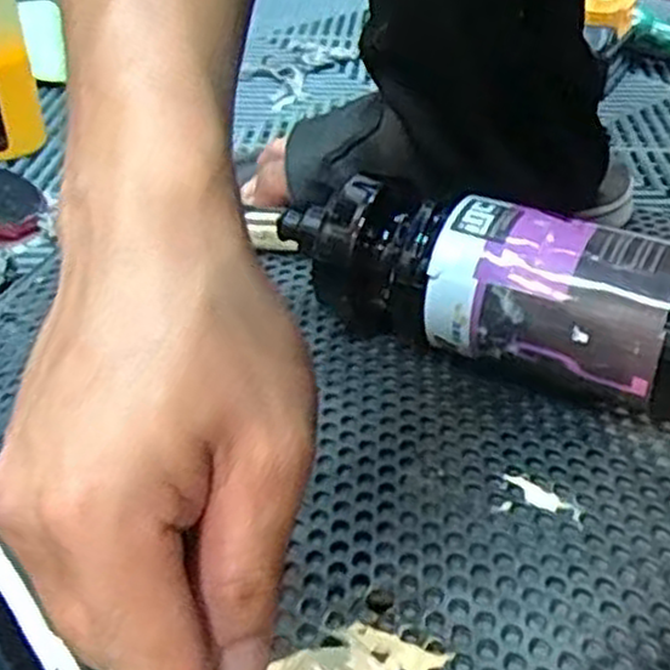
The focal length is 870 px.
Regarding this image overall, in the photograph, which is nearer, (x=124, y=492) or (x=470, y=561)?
(x=124, y=492)

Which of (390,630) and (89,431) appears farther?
(390,630)

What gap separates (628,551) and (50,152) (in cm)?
53.6

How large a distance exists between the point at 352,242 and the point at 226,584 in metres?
0.241

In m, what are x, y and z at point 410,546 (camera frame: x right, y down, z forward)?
(0.031, 0.085, 0.358)

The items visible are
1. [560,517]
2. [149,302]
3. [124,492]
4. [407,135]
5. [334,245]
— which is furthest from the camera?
[407,135]

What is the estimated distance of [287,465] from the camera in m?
0.216

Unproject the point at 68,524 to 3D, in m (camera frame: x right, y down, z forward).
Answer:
(-0.058, 0.041, 0.196)

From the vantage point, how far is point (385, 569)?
1.147ft

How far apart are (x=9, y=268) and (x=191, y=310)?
1.169 feet

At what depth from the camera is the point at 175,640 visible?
20.1 cm

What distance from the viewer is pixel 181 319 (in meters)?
0.215

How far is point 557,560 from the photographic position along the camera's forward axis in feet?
1.138

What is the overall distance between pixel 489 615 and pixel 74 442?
0.190 metres

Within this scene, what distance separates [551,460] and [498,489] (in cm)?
3.1

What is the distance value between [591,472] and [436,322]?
0.324ft

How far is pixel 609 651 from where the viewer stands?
314mm

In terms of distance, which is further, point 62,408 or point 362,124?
point 362,124

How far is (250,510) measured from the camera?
215 mm

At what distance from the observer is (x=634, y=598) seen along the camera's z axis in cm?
33.1

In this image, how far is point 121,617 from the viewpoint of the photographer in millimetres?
198

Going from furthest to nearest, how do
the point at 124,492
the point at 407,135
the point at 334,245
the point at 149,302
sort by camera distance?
the point at 407,135 > the point at 334,245 > the point at 149,302 > the point at 124,492

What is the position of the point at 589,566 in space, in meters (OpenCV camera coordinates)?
(0.100, 0.090, 0.344)
